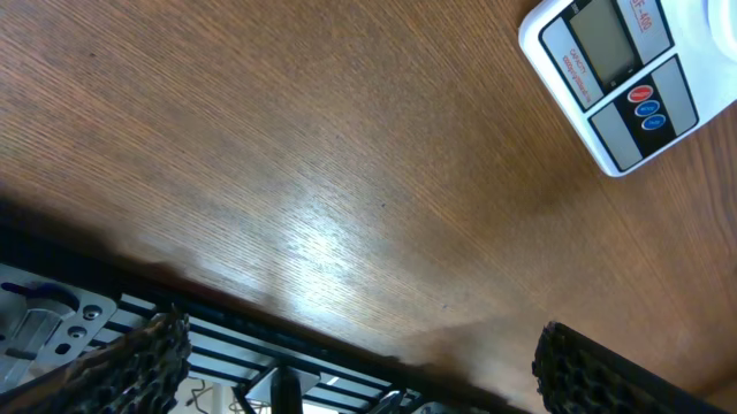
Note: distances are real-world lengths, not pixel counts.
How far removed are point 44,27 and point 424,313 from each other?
1.023 feet

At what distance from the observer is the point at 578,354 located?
0.082m

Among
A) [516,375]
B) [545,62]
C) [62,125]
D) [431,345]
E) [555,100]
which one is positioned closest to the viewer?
[62,125]

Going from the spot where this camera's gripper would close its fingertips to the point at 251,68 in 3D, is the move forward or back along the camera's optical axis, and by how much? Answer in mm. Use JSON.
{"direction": "forward", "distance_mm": 91}

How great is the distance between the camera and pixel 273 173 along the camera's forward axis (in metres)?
0.222

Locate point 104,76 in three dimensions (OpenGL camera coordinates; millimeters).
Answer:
(-124, 62, -173)

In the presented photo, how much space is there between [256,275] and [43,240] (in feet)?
0.400

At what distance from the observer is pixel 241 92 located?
19.2 centimetres

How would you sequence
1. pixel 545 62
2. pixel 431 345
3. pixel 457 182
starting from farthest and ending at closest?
1. pixel 431 345
2. pixel 457 182
3. pixel 545 62

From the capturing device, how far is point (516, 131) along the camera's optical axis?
247mm

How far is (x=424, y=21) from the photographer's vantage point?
193 mm

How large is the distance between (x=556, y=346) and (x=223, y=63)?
0.182 meters

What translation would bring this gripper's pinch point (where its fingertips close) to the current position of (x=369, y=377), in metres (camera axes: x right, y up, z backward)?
(0.000, -0.124, -0.250)

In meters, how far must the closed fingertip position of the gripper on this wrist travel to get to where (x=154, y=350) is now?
0.048

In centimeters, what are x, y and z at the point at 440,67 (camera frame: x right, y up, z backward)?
(4.0, 7.9, -21.0)

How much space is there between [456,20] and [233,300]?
23.5cm

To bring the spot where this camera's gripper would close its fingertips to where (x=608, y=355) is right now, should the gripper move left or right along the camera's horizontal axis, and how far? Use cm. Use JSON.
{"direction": "right", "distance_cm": 4.9}

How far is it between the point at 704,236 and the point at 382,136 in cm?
37.3

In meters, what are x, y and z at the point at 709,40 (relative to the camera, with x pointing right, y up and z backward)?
(0.196, 0.097, -0.214)

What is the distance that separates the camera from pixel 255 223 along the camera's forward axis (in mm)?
239

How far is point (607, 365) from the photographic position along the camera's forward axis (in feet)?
0.238

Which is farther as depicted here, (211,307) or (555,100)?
(211,307)

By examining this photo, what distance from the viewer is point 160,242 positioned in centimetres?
23.0

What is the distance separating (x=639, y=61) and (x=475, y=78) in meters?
0.095

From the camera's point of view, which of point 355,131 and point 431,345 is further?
point 431,345

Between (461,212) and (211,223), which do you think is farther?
(461,212)

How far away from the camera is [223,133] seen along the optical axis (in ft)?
0.662
